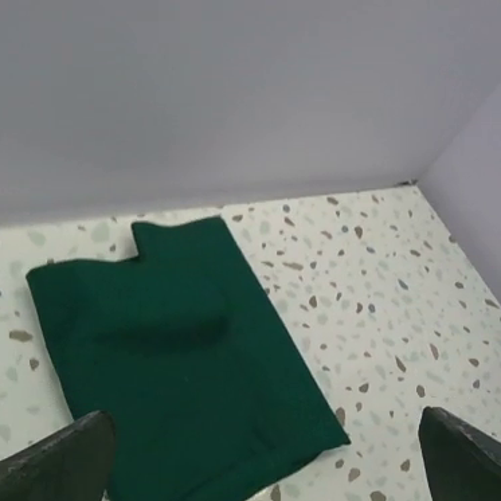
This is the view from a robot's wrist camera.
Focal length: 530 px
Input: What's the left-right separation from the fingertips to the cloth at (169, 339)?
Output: It's 0.124 m left.
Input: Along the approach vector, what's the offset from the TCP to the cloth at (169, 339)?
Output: Roughly 0.282 m.
